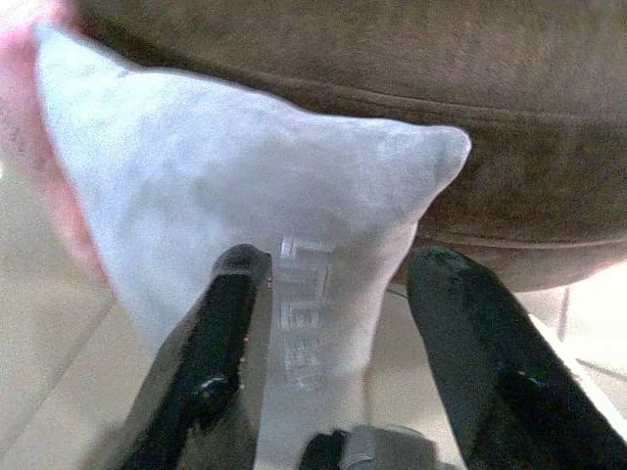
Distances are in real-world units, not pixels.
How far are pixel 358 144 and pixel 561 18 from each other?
0.127 metres

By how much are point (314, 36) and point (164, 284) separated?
165mm

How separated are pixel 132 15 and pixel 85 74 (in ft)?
0.284

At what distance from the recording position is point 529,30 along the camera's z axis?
192 mm

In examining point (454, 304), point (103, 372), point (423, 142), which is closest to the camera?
point (454, 304)

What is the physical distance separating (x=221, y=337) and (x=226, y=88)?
161 millimetres

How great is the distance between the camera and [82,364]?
21.11 inches

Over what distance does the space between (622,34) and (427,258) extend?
0.181 meters

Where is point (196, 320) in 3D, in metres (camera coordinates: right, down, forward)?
(-0.020, 0.015, 0.068)

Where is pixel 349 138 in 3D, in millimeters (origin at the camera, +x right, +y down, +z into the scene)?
(15, -37, 160)

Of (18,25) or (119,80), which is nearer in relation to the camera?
(119,80)

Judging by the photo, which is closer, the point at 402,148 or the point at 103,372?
the point at 402,148

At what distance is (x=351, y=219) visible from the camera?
0.159 metres

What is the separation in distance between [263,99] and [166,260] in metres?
0.100

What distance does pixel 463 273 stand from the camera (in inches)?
3.11

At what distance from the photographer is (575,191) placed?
243 mm

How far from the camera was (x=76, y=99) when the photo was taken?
0.224 meters

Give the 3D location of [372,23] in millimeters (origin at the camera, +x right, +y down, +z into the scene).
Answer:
(32, -112, 212)

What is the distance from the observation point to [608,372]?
51.0 cm

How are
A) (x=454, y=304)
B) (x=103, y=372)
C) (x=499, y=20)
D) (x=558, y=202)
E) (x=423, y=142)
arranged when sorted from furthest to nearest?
(x=103, y=372), (x=558, y=202), (x=499, y=20), (x=423, y=142), (x=454, y=304)

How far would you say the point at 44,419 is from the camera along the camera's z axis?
1.660 feet

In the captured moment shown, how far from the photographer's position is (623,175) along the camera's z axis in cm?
22.7

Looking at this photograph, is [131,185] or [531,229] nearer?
[131,185]
